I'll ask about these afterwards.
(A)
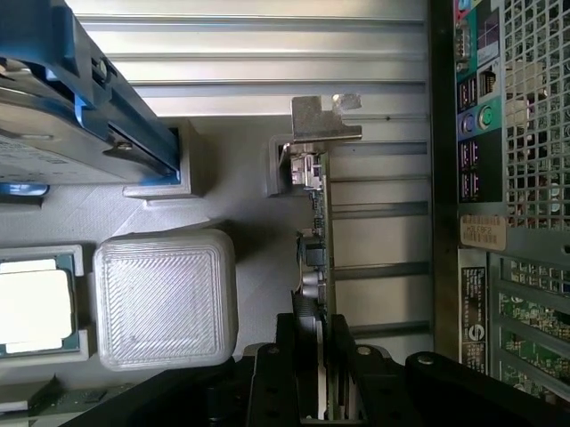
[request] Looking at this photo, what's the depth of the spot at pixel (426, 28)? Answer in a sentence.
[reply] In camera coordinates, the spot at pixel (426, 28) has a depth of 225 mm.
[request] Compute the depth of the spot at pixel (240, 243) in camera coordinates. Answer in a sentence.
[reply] The photo places the spot at pixel (240, 243) at a depth of 213 mm.
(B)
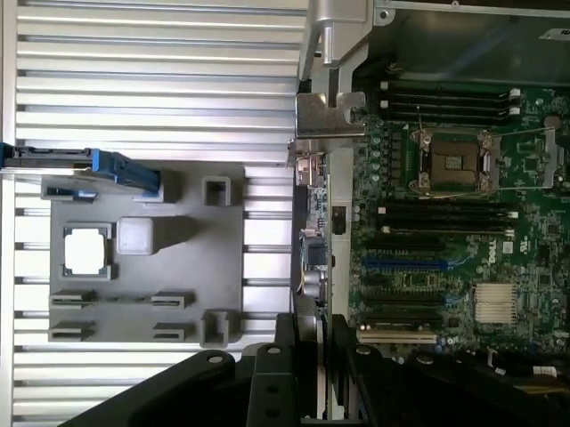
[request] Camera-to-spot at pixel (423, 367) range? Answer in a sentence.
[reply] The estimated depth of the spot at pixel (423, 367) from the camera is 97 mm.
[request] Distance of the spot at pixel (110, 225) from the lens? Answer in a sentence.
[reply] The distance between the lens and the spot at pixel (110, 225) is 389 mm.
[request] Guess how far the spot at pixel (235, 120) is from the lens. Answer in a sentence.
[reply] The camera is separated from the spot at pixel (235, 120) by 410 mm.
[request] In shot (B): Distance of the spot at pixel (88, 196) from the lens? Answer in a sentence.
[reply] The photo places the spot at pixel (88, 196) at a depth of 394 mm.
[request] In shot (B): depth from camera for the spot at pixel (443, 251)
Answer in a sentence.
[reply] The photo places the spot at pixel (443, 251) at a depth of 394 mm.
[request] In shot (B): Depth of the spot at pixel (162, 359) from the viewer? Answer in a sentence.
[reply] Relative to the camera, the spot at pixel (162, 359) sits at a depth of 406 mm.
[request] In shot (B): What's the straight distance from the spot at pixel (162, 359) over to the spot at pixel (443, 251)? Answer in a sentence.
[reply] The 3D distance between the spot at pixel (162, 359) and the spot at pixel (443, 251) comes to 346 mm.
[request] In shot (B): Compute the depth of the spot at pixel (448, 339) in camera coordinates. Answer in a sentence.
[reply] The range from the camera to the spot at pixel (448, 339) is 397 mm.
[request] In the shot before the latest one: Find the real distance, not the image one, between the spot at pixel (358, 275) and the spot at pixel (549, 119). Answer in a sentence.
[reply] The spot at pixel (549, 119) lies at a distance from the spot at pixel (358, 275) of about 128 mm.
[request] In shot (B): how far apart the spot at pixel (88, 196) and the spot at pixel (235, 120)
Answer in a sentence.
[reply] From the spot at pixel (88, 196) to the spot at pixel (235, 120) it is 188 mm.
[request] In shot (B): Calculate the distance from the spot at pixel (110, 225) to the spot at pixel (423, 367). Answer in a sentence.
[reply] In the real scene, the spot at pixel (110, 225) and the spot at pixel (423, 367) are separated by 375 mm, point to point.
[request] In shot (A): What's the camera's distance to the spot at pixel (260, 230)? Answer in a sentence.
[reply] The spot at pixel (260, 230) has a depth from the camera of 214 mm.
